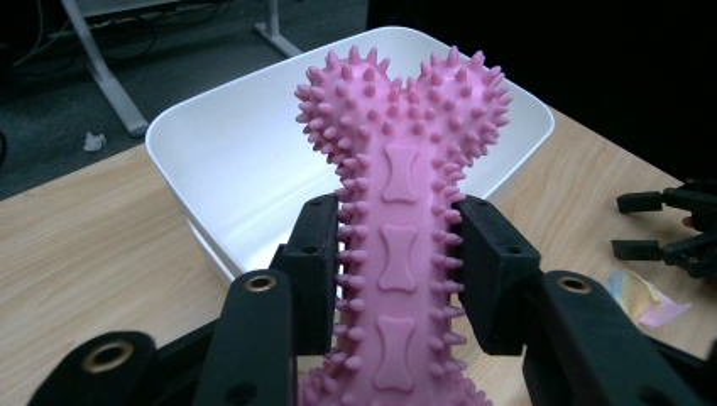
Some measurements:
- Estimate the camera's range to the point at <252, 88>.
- approx. 27.4cm
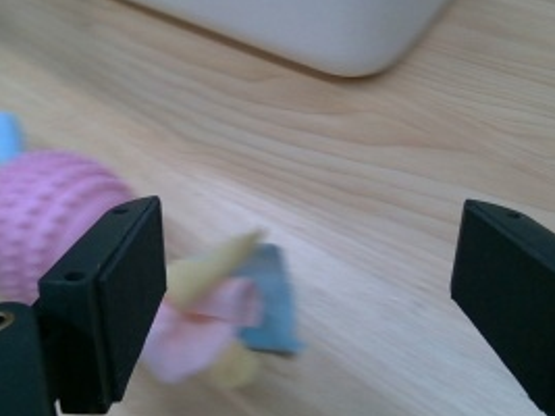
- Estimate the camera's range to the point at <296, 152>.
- approx. 21.7cm
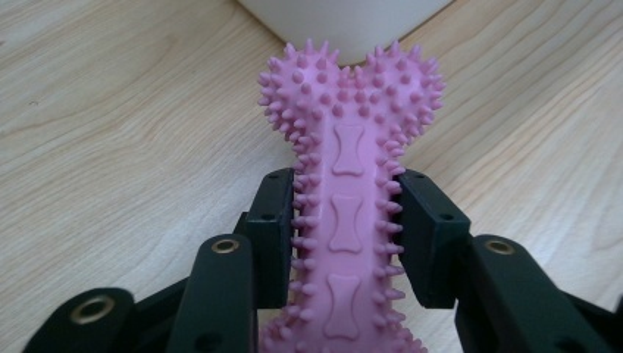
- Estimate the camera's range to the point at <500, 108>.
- approx. 16.4cm
